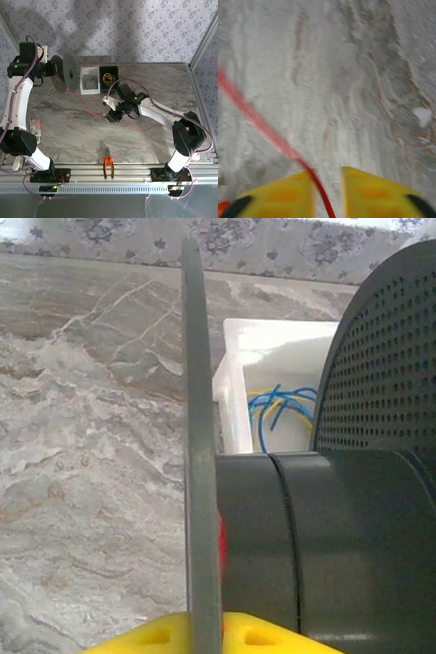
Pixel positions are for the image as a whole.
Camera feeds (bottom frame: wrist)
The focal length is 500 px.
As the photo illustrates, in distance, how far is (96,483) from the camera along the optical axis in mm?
407

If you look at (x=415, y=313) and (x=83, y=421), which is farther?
(x=83, y=421)

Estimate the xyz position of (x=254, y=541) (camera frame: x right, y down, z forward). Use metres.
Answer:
(0.008, 0.025, 0.118)

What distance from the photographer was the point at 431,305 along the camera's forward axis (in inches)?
5.25

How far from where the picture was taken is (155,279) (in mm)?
492

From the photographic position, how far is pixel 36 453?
0.404 metres

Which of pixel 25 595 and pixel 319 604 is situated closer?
pixel 319 604

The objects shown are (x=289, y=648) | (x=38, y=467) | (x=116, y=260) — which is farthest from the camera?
(x=116, y=260)

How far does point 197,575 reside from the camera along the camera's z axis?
0.199 ft

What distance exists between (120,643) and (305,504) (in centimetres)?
6.3

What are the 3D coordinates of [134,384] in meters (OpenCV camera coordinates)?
(-0.076, -0.046, 0.446)

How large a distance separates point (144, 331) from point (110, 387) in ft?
0.219

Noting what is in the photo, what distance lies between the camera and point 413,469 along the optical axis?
0.135 meters

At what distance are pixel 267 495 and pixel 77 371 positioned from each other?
1.141ft

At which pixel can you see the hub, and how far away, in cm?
(343, 542), 11.9 cm

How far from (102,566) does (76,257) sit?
30.6 centimetres

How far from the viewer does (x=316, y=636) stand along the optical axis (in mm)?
116

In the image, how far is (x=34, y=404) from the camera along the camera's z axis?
0.418 meters
